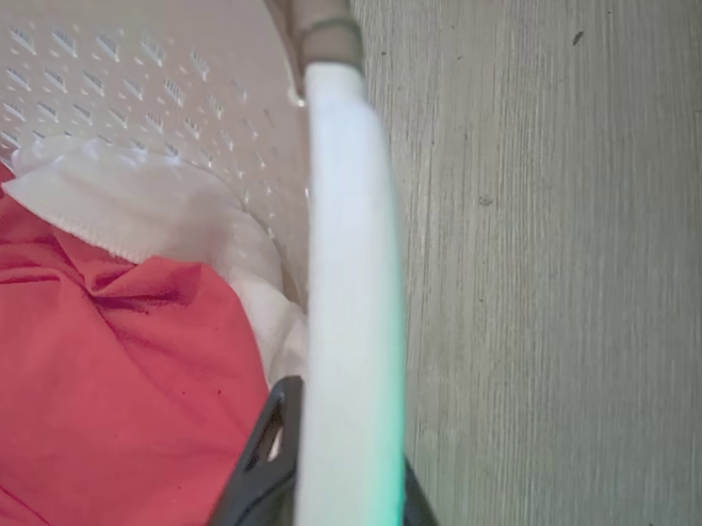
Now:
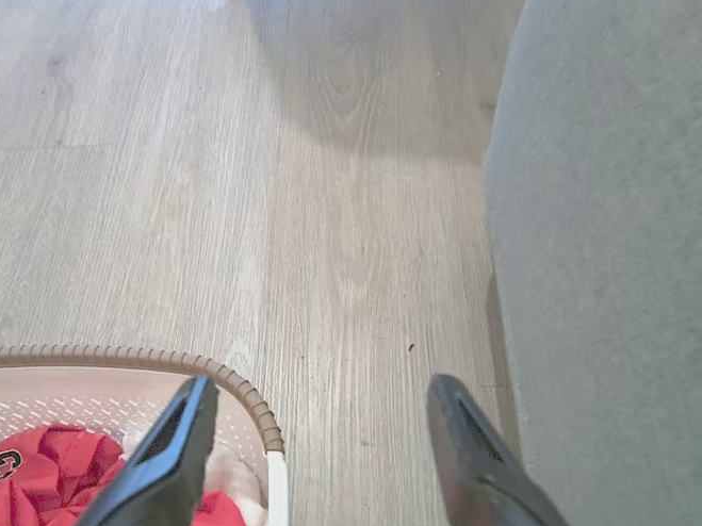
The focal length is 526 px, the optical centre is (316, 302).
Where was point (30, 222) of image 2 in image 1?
out of view
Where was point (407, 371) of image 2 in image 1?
[568, 79]
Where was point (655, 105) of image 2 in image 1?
out of view
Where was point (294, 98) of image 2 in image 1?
out of view
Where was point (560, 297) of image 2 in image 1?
out of view
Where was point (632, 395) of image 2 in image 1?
out of view
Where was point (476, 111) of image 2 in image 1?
out of view
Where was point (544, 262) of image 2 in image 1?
out of view
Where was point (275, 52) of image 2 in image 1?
out of view
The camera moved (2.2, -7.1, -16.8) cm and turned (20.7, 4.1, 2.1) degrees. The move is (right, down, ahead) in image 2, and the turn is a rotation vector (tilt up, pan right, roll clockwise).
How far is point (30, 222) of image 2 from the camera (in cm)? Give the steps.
Match in image 1: out of view, so can't triangulate
Estimated depth ~ 56.9 cm
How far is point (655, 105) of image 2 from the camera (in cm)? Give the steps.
Match in image 1: out of view, so can't triangulate
Estimated depth ~ 18.0 cm
